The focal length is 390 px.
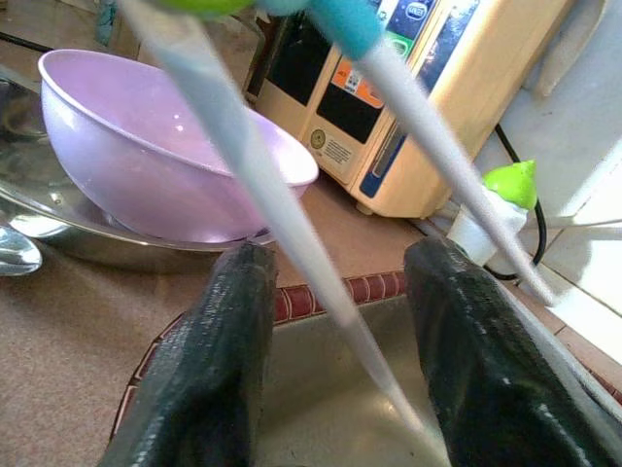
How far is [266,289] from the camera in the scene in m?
0.082

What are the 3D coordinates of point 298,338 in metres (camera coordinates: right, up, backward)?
(-0.007, -0.066, -0.234)

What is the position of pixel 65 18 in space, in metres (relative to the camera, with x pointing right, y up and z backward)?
(-0.360, 0.307, -0.567)

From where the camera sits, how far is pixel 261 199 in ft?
0.227

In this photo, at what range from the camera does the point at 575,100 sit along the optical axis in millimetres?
383

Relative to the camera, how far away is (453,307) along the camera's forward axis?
0.071m

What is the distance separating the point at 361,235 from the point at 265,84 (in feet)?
0.713

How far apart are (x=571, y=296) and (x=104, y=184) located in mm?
419

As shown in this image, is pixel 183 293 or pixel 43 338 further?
pixel 183 293

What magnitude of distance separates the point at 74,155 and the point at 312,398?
0.749ft

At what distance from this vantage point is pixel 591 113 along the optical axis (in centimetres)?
37.5

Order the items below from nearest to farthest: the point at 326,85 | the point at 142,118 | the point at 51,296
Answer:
the point at 51,296, the point at 142,118, the point at 326,85

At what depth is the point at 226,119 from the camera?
6.5 centimetres

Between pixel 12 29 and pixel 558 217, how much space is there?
61.0cm

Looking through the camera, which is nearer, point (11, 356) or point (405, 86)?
point (405, 86)

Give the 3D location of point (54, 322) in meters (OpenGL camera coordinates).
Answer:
(-0.093, -0.034, -0.141)

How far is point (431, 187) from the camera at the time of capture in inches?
14.55

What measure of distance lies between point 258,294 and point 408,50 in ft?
0.993

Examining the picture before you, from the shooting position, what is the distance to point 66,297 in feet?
0.498

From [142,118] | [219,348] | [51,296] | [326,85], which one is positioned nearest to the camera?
[219,348]

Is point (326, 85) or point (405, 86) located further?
point (326, 85)

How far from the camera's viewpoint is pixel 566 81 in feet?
1.275
